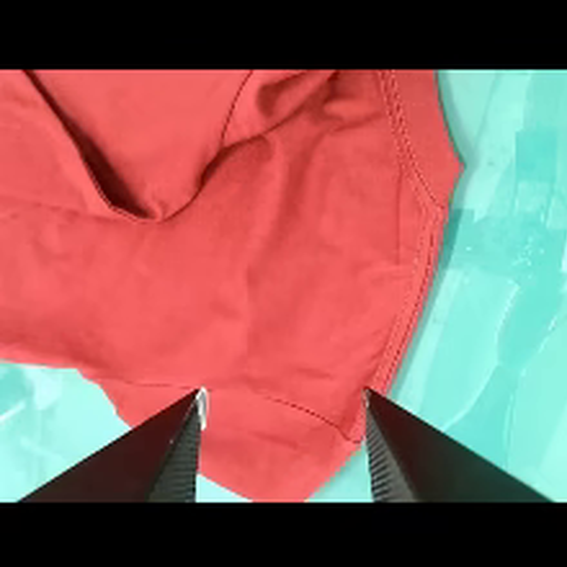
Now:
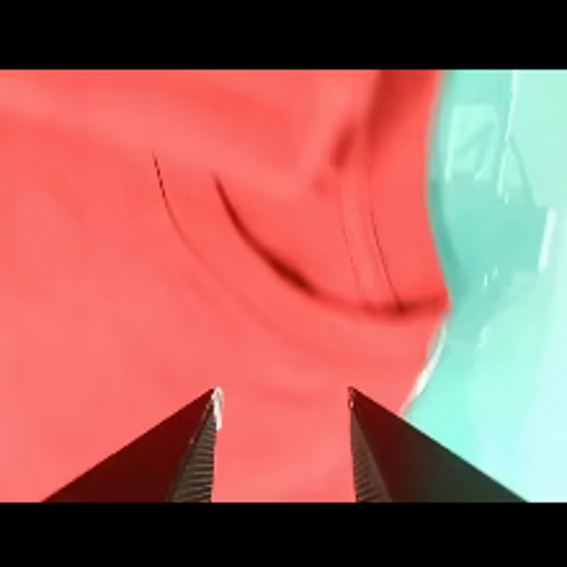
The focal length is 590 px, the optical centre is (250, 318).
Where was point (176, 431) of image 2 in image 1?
on the gripper
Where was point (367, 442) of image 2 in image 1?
on the gripper
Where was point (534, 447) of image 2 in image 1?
out of view
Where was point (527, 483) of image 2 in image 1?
out of view
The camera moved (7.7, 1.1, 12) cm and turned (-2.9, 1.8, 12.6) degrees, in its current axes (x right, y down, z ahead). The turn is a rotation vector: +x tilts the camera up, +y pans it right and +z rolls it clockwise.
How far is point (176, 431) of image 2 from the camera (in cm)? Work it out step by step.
Same point in image 1: it moves with the camera, so can't triangulate
Depth by eye ≈ 13.5 cm
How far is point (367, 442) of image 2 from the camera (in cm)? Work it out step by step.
Same point in image 1: it moves with the camera, so can't triangulate
Depth by eye ≈ 13.9 cm
